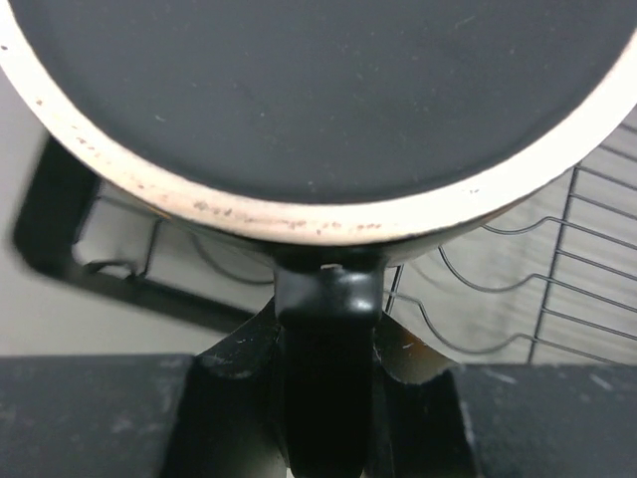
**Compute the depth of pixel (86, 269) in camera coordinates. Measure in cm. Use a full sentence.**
The z-distance from the camera to pixel (86, 269) is 18.5 centimetres.

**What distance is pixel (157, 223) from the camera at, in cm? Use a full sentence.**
Seen from the camera, pixel (157, 223) lies at a depth of 20.1 centimetres.

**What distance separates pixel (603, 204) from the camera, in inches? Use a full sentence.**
Pixel (603, 204) lies at roughly 9.2 inches from the camera.

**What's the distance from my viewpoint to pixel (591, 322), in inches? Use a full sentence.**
Pixel (591, 322) sits 9.5 inches from the camera.

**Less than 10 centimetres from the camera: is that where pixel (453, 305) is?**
No.

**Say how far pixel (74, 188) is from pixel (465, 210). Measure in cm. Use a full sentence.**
The distance separating pixel (74, 188) and pixel (465, 210) is roughly 17.5 centimetres.

